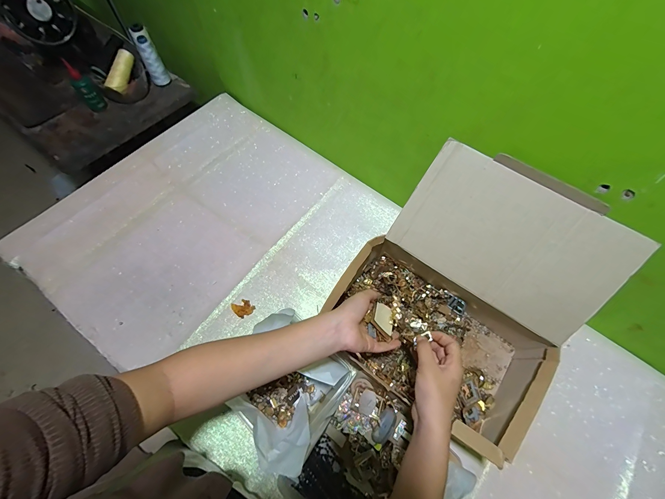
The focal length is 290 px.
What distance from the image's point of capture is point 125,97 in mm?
732

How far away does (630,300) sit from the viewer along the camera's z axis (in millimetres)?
460

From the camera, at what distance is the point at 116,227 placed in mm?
606

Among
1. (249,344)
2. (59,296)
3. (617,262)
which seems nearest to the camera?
(249,344)

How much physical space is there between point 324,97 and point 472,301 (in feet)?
1.591

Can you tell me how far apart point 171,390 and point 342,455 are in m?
0.305

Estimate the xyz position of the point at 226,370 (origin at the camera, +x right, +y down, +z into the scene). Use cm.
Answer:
(-11.6, 13.3, 31.4)

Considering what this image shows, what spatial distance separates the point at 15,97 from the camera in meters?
0.770

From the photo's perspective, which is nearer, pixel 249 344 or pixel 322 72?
pixel 249 344

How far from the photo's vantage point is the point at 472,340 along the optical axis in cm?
53.9

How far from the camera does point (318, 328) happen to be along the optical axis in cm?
36.1

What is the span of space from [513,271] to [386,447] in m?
0.329

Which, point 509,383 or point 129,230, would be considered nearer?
point 509,383

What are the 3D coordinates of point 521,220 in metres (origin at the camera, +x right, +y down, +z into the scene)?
(0.288, -0.044, 0.436)

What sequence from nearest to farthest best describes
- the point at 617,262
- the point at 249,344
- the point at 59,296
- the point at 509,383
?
the point at 249,344, the point at 617,262, the point at 509,383, the point at 59,296

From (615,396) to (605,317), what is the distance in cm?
13.7

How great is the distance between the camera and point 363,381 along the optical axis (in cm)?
45.7

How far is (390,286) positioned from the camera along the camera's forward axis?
0.547m

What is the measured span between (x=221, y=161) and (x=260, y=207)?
0.168 m

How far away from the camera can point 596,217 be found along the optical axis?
39.9cm

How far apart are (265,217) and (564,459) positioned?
683mm

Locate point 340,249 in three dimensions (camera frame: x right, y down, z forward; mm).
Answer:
(16, 0, 611)
